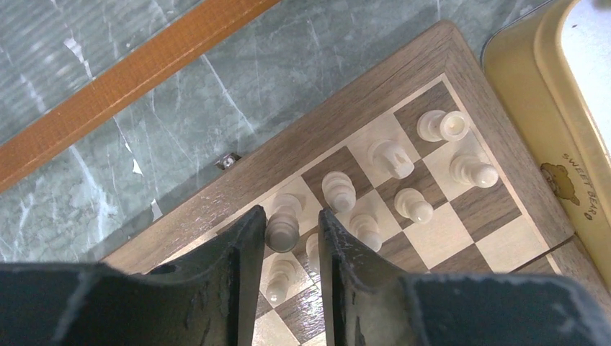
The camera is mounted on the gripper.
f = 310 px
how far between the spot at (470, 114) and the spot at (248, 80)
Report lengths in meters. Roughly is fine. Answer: 0.13 meters
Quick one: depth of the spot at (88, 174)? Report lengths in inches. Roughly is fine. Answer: Roughly 8 inches from the viewpoint.
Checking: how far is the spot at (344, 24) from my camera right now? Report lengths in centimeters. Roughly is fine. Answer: I'd say 19 centimeters.
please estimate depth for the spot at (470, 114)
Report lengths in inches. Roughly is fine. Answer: The camera is 7 inches from the spot at (470, 114).
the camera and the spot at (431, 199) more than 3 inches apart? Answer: yes
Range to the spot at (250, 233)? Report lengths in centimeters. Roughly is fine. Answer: Its depth is about 11 centimeters.
